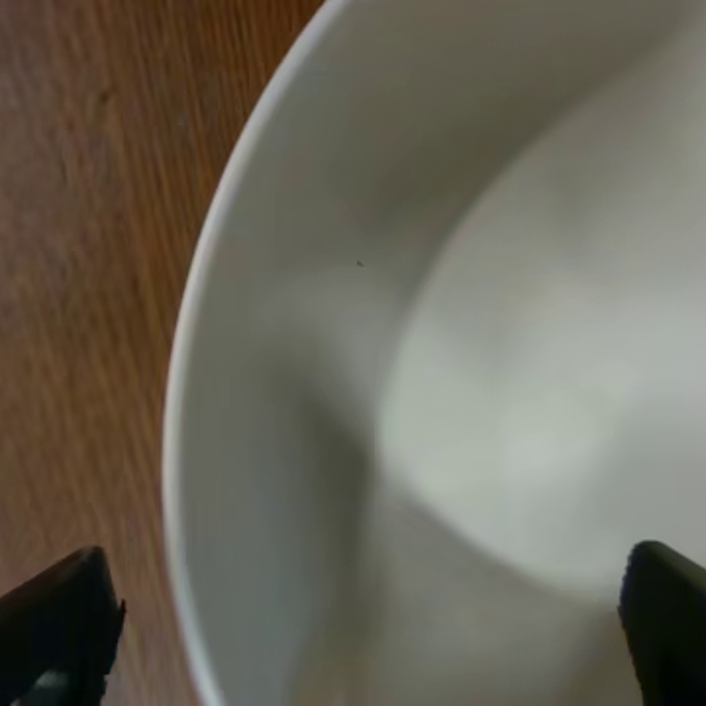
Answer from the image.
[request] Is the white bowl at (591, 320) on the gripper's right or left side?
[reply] My answer: right.
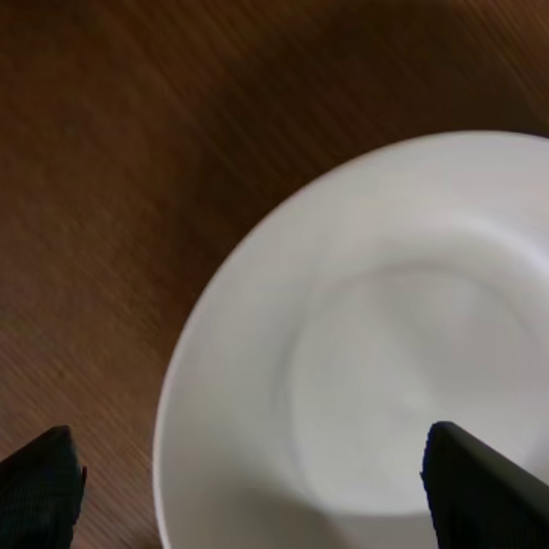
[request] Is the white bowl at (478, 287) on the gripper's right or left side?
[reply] My answer: right.
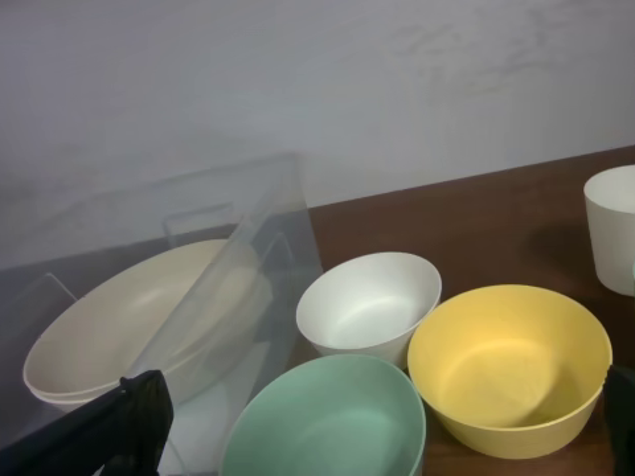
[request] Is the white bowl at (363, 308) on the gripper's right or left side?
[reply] My answer: left.
